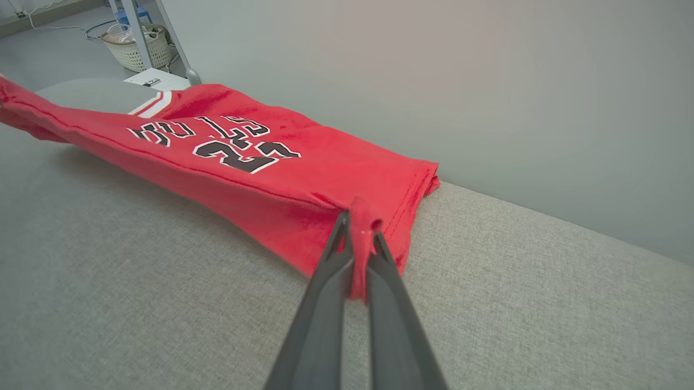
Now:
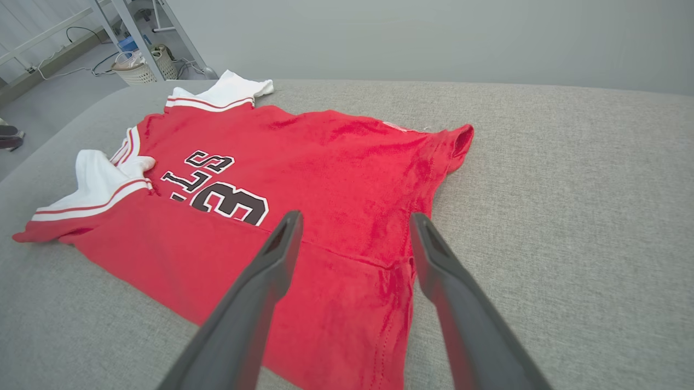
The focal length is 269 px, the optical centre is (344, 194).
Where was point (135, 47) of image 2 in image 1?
[128, 23]
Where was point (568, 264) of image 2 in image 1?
out of view
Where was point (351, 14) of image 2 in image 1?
[349, 64]
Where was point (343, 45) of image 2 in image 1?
[336, 91]
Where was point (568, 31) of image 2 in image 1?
[579, 149]
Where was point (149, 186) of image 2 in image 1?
moved
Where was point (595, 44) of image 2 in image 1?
[604, 170]
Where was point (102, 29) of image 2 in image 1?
out of view
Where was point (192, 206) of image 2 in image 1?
moved
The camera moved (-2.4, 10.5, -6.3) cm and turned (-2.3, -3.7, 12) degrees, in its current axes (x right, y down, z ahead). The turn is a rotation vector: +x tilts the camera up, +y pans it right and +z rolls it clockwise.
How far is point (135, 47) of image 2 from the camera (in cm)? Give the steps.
Match in image 1: (128, 23)
Lens distortion: too large to triangulate
Depth by eye ~ 150.7 cm
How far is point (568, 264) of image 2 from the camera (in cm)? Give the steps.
Match in image 1: out of view, so can't triangulate
Depth by eye ~ 17.4 cm
